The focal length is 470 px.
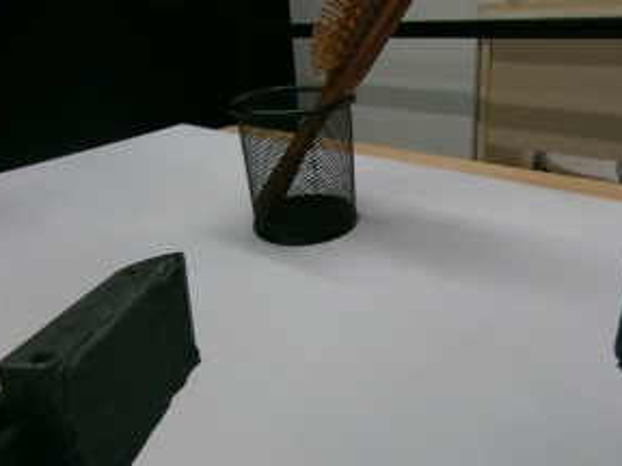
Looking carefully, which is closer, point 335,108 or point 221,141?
point 335,108

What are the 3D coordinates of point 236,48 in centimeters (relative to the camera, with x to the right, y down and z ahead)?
(-23.5, -59.6, 155.8)

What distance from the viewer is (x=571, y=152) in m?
1.300

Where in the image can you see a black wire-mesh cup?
(303,167)

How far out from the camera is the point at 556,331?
0.227 m

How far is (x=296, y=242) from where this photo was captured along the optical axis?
343 millimetres

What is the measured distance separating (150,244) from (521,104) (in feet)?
4.227

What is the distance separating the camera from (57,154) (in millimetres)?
1440

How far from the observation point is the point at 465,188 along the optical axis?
407mm

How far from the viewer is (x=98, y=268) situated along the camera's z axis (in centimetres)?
34.5

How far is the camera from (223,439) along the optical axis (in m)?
0.196

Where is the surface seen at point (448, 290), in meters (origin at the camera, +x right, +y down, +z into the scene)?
(0.082, 0.034, 0.273)

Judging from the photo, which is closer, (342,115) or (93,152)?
(342,115)

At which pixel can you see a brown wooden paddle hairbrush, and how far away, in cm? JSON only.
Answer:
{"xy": [361, 20], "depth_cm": 28.6}

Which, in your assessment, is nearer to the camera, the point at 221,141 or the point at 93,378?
the point at 93,378

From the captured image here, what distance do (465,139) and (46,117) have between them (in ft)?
4.044

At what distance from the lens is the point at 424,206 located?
1.262 ft

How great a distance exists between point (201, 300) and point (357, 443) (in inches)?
5.61

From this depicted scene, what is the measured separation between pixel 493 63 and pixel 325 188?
4.079 ft
